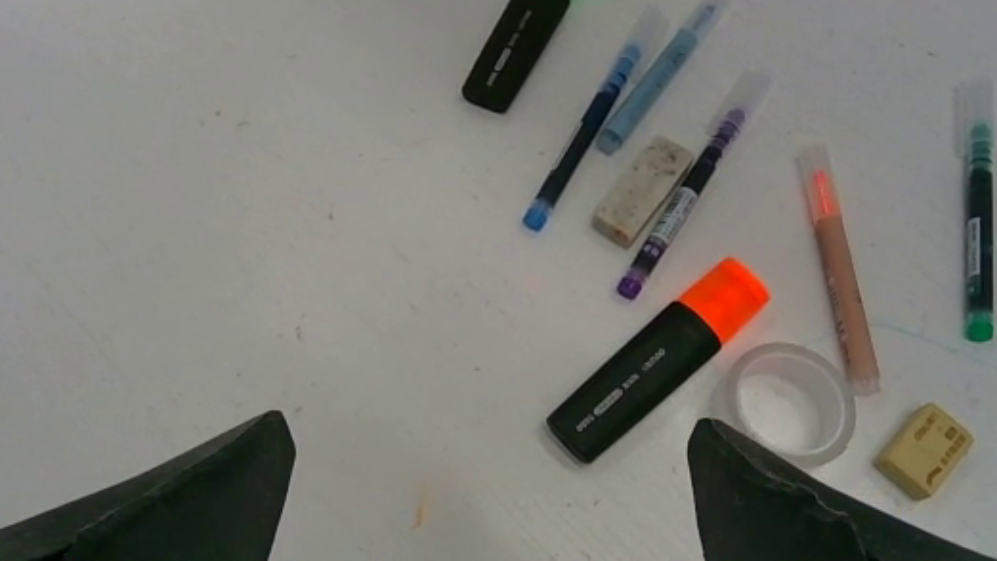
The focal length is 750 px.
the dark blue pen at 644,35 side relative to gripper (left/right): right
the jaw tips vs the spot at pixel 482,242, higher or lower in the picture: lower
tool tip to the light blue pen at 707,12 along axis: 12 inches
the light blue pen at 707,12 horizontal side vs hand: right
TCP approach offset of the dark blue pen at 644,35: 11 inches
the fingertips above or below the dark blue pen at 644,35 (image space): below
